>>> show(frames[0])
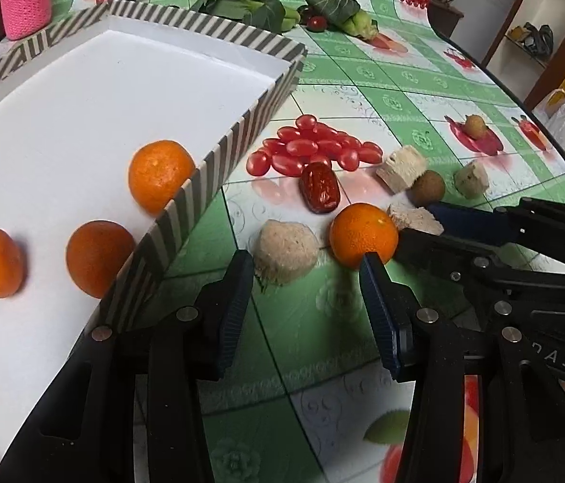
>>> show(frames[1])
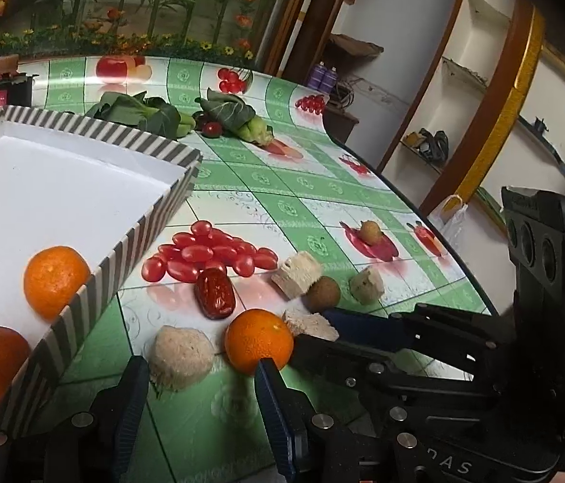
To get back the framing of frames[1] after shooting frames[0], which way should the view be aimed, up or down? up
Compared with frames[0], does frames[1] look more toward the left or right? right
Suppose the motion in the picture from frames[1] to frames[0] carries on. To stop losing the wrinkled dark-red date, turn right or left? right
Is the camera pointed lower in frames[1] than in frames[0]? no
